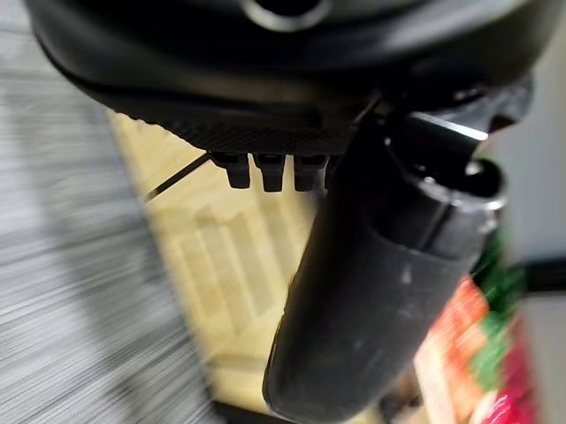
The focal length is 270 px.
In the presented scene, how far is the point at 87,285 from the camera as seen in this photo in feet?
2.018

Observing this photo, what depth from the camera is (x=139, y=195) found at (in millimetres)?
747

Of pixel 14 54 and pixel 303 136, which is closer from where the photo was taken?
pixel 303 136

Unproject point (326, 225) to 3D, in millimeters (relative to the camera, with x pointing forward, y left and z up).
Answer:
(62, -7, -1)

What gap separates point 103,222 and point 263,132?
76.5 centimetres

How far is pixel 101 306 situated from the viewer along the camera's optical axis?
2.049ft

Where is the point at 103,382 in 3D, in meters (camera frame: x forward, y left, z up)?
(0.593, 0.428, -0.357)

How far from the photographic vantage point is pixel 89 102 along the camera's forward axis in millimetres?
698

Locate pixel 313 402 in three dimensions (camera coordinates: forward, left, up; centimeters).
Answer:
(7.8, -0.5, -5.3)

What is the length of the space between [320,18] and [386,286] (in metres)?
0.050

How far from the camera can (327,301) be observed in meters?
0.063

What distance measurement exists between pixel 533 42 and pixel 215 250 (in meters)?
0.561

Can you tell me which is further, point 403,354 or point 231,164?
point 231,164

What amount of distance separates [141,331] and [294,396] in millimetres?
742

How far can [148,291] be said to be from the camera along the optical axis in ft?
2.320

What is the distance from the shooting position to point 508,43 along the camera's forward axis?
0.139 ft

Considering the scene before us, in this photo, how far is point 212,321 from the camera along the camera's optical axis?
64.5cm

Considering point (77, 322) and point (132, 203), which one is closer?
point (77, 322)

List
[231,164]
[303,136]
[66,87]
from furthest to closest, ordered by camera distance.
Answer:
[66,87], [231,164], [303,136]

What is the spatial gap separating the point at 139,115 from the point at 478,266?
65.6 centimetres

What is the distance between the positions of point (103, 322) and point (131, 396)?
0.183 m

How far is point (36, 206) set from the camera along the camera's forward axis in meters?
0.580

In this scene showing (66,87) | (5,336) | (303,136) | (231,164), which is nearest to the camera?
(303,136)
